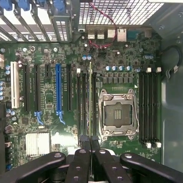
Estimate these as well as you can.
Prompt: Between the motherboard at (72, 122) and the open processor socket at (118, 112), how far is it in mm?
Response: 92

Prompt: I need to know if the motherboard at (72, 122) is closer than 200 mm to the camera.
Response: No

Prompt: Is the open processor socket at (118, 112) less than 190 mm from the camera?
Response: No

